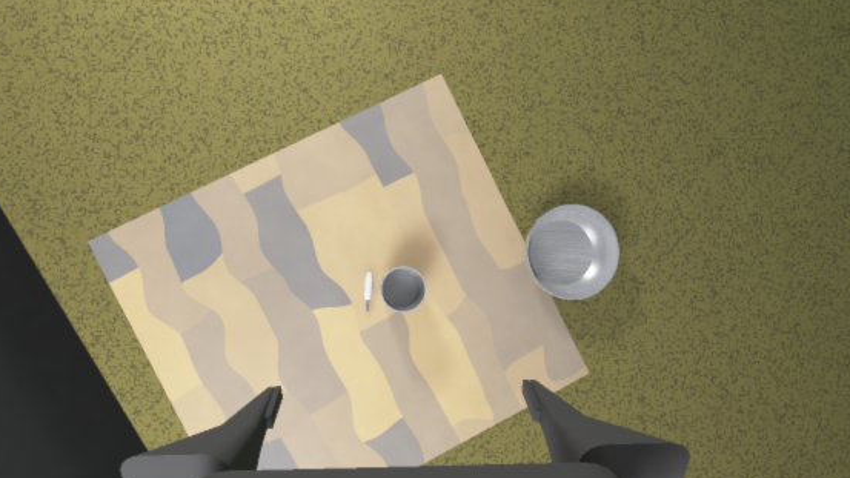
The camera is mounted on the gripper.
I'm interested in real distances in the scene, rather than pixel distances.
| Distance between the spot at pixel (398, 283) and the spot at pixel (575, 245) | 20.7 cm |
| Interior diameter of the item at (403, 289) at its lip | 4.4 cm |
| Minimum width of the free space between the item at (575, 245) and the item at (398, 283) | 11.4 cm |
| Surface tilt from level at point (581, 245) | 0 degrees |
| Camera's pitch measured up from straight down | 9 degrees |
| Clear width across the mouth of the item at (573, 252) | 10.0 cm |
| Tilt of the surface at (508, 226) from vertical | 88 degrees |
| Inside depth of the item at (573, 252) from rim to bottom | 2.8 cm |
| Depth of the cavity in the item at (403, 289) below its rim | 4.6 cm |
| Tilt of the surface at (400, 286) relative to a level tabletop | 0 degrees |
